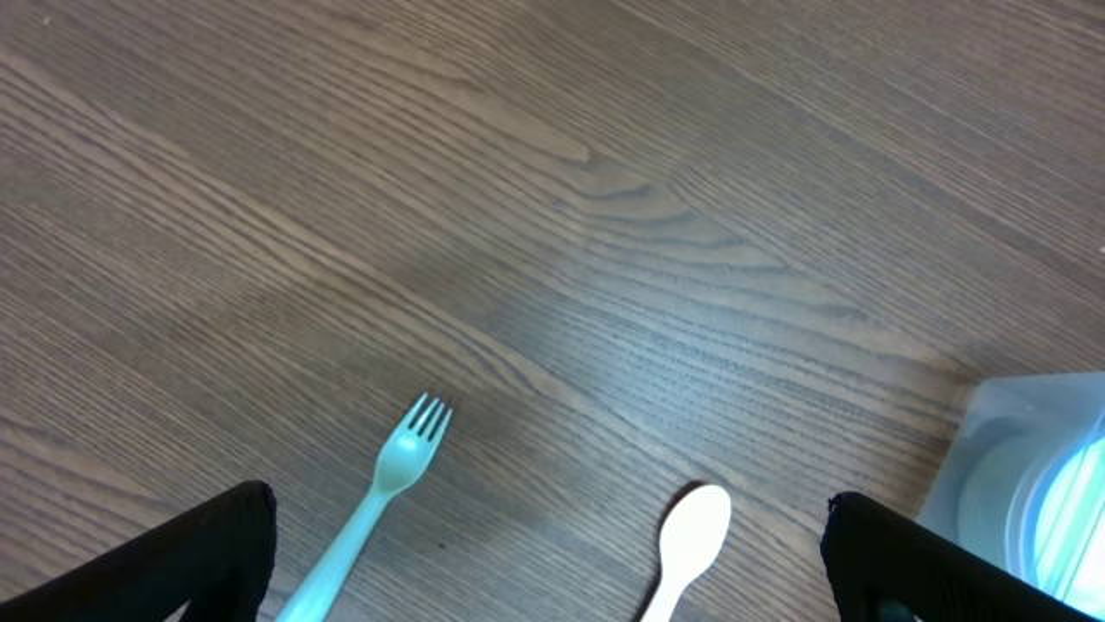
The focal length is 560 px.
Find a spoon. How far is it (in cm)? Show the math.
Location: (696, 524)
Edges: (661, 547), (711, 564)
Span in pixels = √((711 - 661)² + (564 - 547)²) = 53 px
True span ≈ 2.9 cm
Depth = focal length · true span / span in pixels = 560 · 2.9 / 53 = 30.6 cm
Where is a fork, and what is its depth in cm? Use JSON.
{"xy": [411, 443], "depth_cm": 29.8}
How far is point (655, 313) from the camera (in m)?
0.32
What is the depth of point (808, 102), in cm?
33.7
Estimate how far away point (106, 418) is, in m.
0.30
